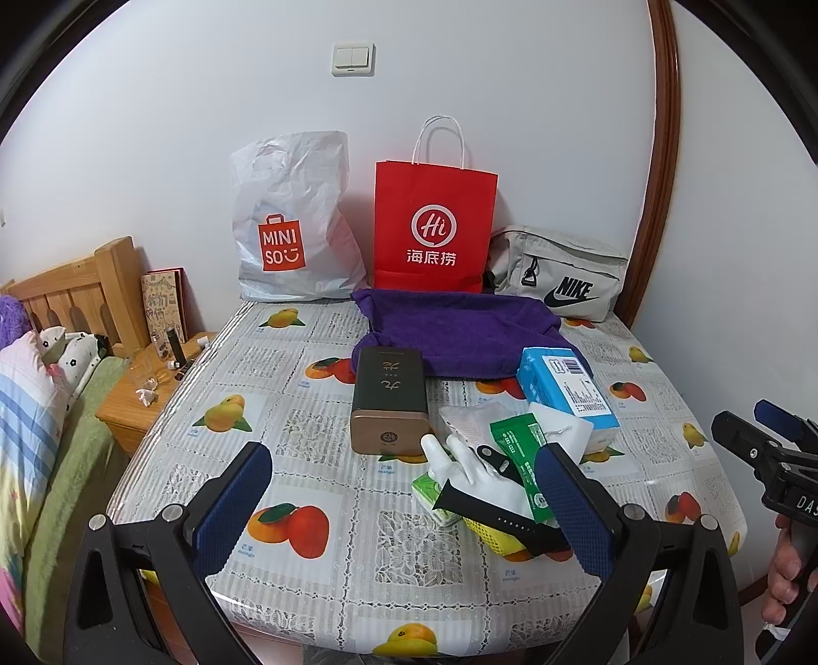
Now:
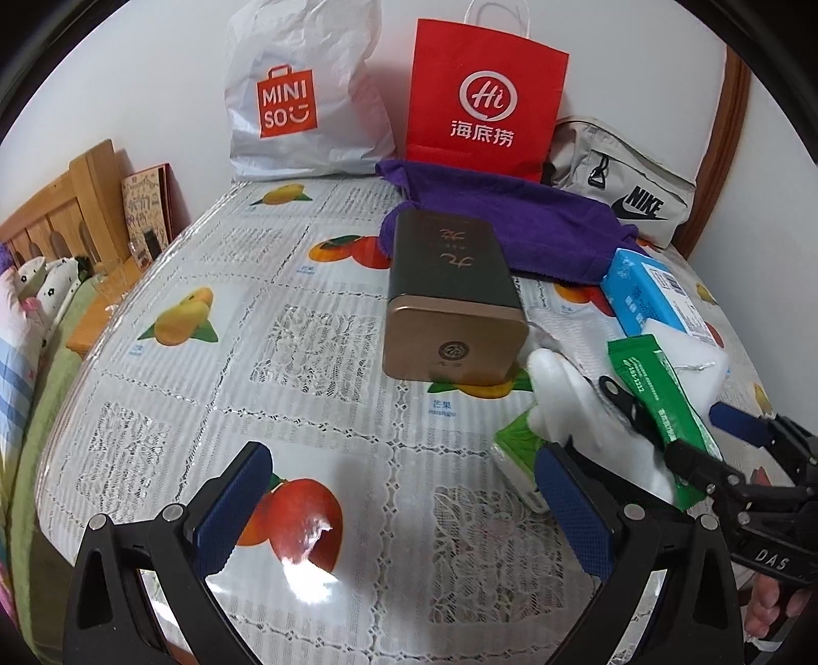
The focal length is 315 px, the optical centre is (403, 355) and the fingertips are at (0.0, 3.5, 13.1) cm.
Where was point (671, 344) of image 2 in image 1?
[545, 417]
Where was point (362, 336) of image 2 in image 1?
[340, 429]
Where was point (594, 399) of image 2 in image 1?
[473, 459]
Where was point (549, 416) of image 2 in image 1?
[436, 471]
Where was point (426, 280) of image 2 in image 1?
[371, 400]
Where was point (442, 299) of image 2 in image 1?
[380, 410]
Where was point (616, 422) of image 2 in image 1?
[489, 472]
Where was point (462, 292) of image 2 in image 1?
[391, 405]
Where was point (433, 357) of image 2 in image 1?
[378, 441]
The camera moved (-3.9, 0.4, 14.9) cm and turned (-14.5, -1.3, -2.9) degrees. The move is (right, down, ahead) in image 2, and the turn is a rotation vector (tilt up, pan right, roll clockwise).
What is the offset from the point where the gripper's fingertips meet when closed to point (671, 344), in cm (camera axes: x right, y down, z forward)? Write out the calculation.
In image 1: (545, 417)
Lens distortion: too large to triangulate
Depth by eye ≈ 17.1 cm
Right of the camera ≈ 19.9 cm
Down from the camera ≈ -0.9 cm
From the fingertips = (right, down, depth) − fingertips = (19.9, -0.9, 17.1) − (0.0, 3.5, 13.1) = (19.9, -4.4, 4.0) cm
Between the fingers? no
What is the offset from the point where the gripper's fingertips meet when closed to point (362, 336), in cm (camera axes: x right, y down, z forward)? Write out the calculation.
In image 1: (340, 429)
Lens distortion: too large to triangulate
Depth by eye ≈ 22.1 cm
Right of the camera = (x − centre x) × depth / focal length = (362 − 403) × 22.1 / 315 = -2.9 cm
Down from the camera = (y − centre y) × depth / focal length = (336 − 355) × 22.1 / 315 = -1.3 cm
From the fingertips = (right, down, depth) − fingertips = (-2.9, -1.3, 22.1) − (0.0, 3.5, 13.1) = (-2.9, -4.8, 9.0) cm
Between the fingers? no
